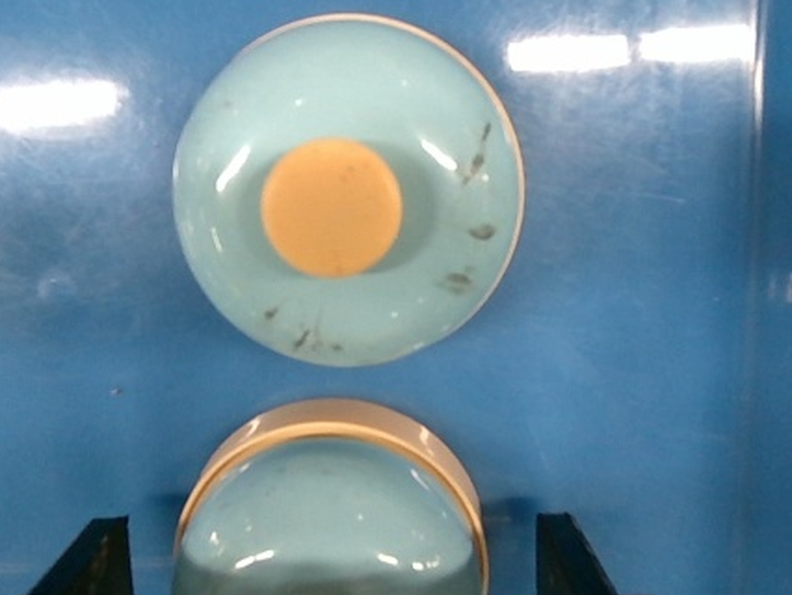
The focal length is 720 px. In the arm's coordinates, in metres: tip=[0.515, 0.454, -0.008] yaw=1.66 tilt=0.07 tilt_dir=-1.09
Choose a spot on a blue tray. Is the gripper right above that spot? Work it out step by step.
Blue tray: pixel (712, 15)
Where the gripper would land: (332, 530)
Gap right in the picture: about 0.076 m
Gap up in the picture: about 0.111 m
Picture right, in the arm's axes = (cos(yaw), sin(yaw)) = (cos(1.66), sin(1.66)) = (-0.089, 0.996)
Picture up, in the arm's axes = (-sin(yaw), cos(yaw)) = (-0.996, -0.089)
Move = gap right * picture right + gap up * picture up = 0.076 * (-0.089, 0.996) + 0.111 * (-0.996, -0.089) = (-0.117, 0.066) m
Goal = tip + move = (0.515, 0.454) + (-0.117, 0.066) = (0.398, 0.520) m
Distance to move = sqrt((-0.117)^2 + 0.066^2) = 0.134 m
Lined up (within 0.02 m)? 0.134 >= 0.02, so no
